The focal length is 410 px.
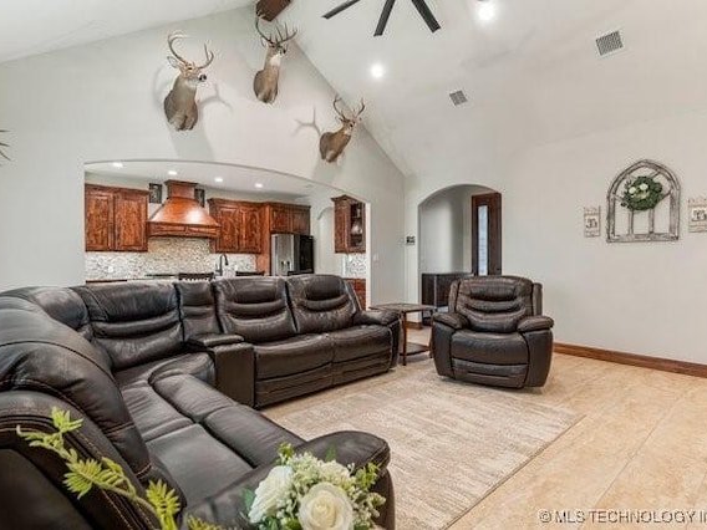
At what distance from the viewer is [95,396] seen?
889 mm

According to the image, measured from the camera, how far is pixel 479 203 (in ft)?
26.0

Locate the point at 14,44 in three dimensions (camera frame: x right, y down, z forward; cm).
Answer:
(-283, -185, 355)

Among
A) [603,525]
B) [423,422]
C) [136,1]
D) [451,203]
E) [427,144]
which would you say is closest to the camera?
[603,525]

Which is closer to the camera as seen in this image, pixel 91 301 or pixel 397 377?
pixel 91 301

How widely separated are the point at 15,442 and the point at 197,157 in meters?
4.74

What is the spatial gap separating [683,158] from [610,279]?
4.91 ft

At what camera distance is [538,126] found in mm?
5288

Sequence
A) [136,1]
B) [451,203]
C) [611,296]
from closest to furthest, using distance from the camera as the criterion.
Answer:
[136,1]
[611,296]
[451,203]

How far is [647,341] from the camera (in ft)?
15.1

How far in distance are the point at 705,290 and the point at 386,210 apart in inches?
172

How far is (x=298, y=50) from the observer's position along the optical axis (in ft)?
19.2

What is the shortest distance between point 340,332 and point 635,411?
8.47ft

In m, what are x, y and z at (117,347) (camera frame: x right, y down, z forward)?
(-1.71, 0.60, 3.06)

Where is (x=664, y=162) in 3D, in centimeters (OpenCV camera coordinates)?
(342, -113, 444)

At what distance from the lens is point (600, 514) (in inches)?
76.9

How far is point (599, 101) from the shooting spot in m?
4.64

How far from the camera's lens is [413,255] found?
7236 millimetres

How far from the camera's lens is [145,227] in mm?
7379

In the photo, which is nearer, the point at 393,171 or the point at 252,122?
the point at 252,122

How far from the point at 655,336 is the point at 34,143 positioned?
6.75 metres

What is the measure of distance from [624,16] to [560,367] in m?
3.56

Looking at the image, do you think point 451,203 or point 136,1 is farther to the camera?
point 451,203
